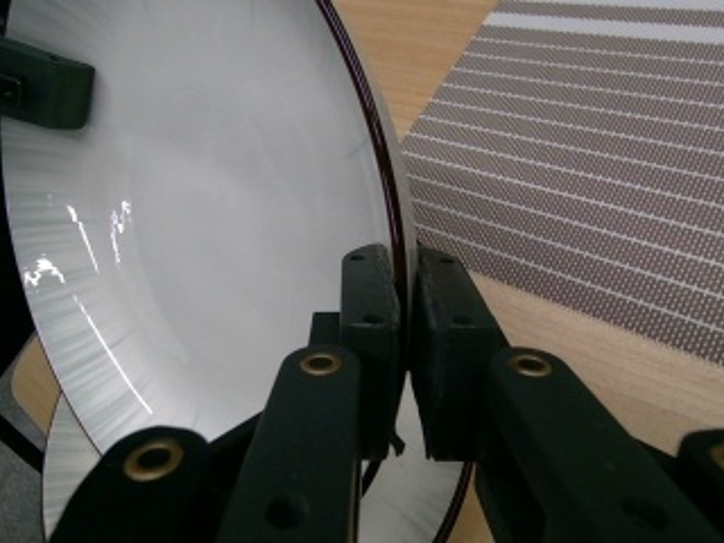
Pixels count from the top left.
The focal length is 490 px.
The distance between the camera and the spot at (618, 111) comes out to 229 mm.
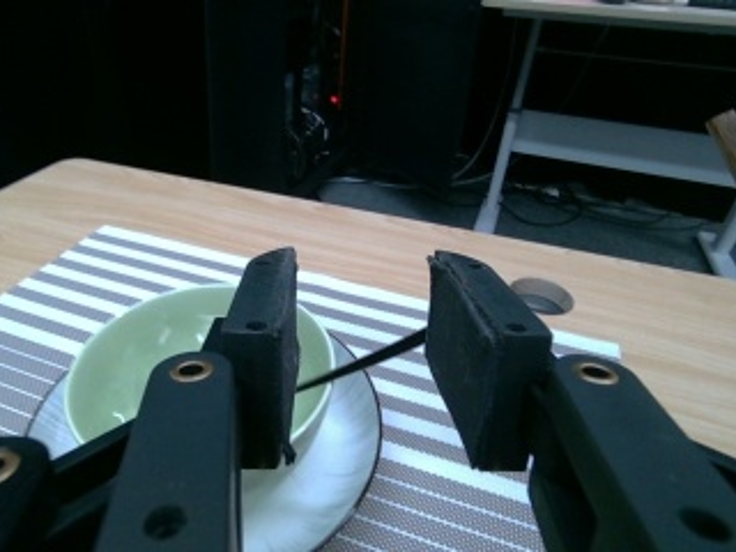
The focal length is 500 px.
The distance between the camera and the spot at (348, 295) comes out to 392 mm.
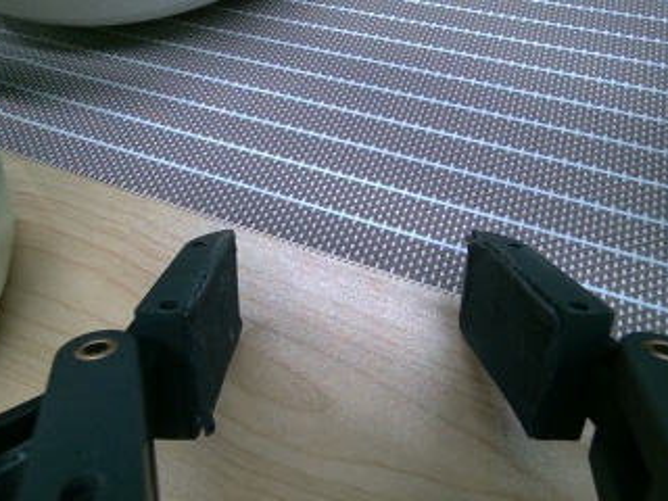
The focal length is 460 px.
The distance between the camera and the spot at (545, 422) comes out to 72 mm.
